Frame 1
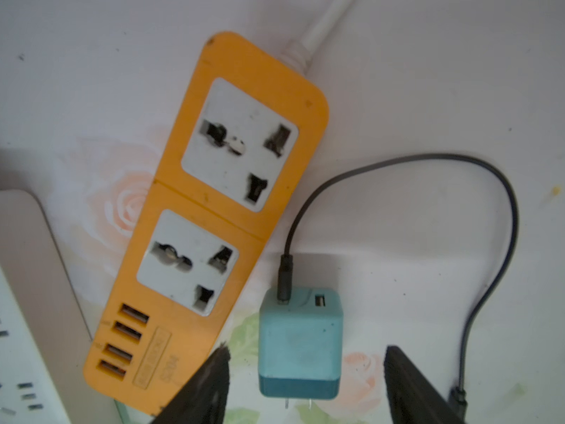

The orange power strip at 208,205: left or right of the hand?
Left.
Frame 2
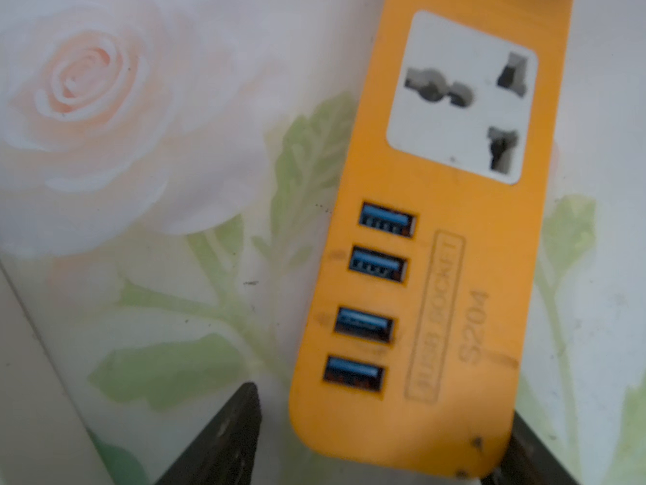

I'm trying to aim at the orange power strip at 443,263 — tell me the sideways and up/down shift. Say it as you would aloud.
Two centimetres right; four centimetres up.
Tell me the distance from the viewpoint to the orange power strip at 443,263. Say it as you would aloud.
Eight centimetres.
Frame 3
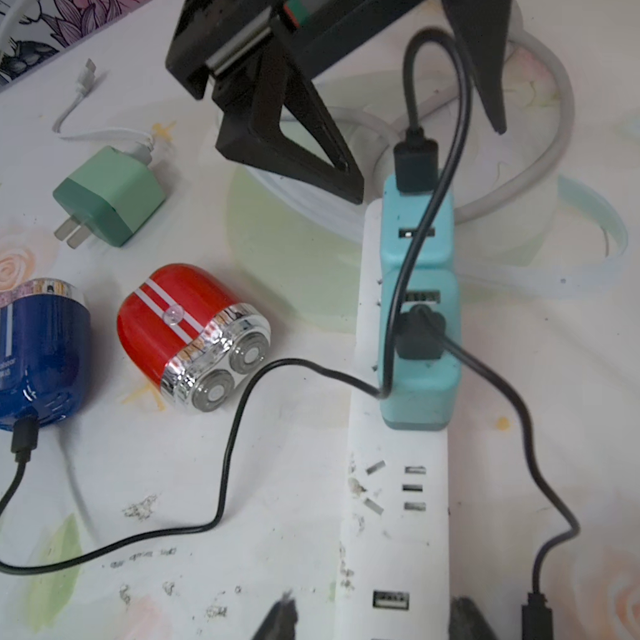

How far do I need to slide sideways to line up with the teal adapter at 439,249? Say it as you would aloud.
Two centimetres right.
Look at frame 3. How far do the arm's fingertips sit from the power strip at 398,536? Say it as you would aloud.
Six centimetres.
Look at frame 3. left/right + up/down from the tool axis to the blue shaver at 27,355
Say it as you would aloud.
Sixteen centimetres left; one centimetre up.
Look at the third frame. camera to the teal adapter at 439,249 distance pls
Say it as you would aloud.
Fourteen centimetres.
